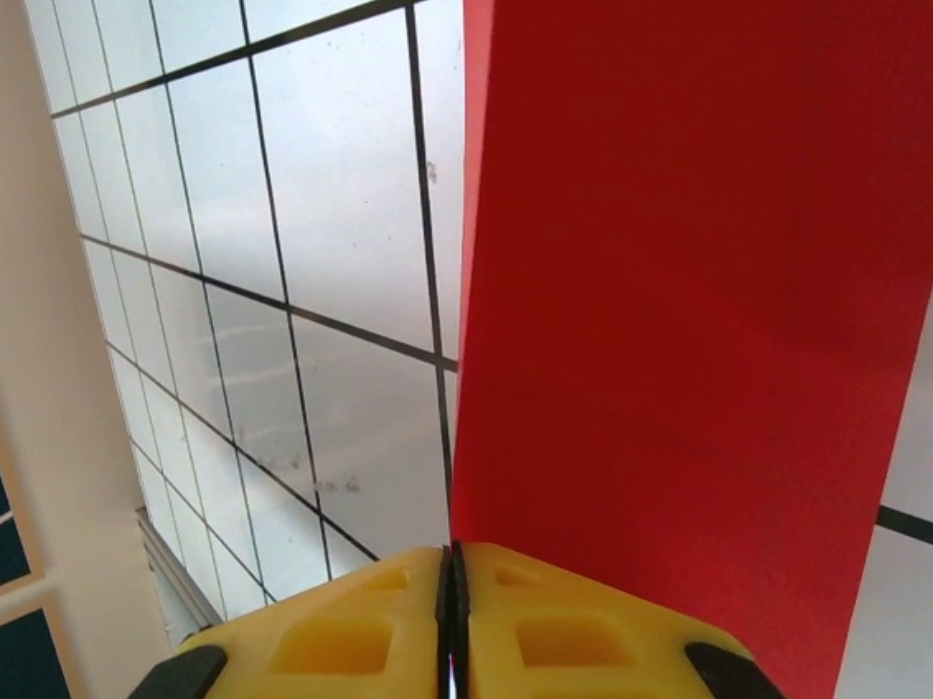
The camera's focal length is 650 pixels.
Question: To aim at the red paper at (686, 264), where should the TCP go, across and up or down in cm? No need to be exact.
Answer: 4cm right, then 3cm up.

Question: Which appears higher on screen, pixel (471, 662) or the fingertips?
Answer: The fingertips.

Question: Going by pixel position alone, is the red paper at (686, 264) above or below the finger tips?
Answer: Above.

